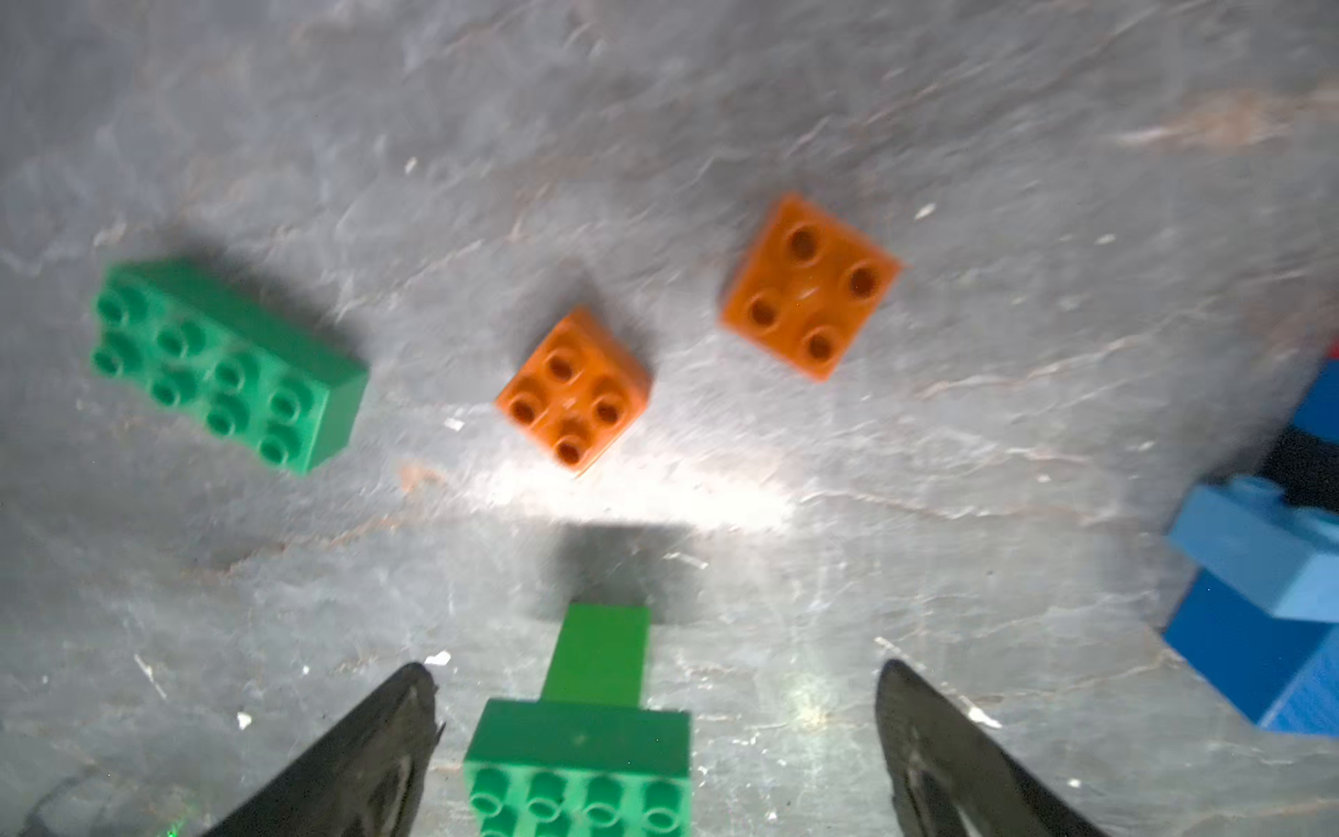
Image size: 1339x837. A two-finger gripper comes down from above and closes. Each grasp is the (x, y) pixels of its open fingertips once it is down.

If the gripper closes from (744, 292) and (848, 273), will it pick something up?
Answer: No

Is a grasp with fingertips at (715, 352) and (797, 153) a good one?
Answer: Yes

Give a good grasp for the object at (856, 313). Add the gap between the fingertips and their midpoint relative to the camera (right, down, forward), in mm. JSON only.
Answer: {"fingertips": [[709, 232], [881, 336]], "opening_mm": 54, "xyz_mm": [38, -33, 125]}

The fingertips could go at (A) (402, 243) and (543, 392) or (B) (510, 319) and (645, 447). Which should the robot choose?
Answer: B

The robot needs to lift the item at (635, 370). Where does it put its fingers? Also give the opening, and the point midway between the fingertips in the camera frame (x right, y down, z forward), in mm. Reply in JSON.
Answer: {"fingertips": [[524, 444], [645, 317]], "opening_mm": 55, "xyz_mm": [-22, -9, 140]}

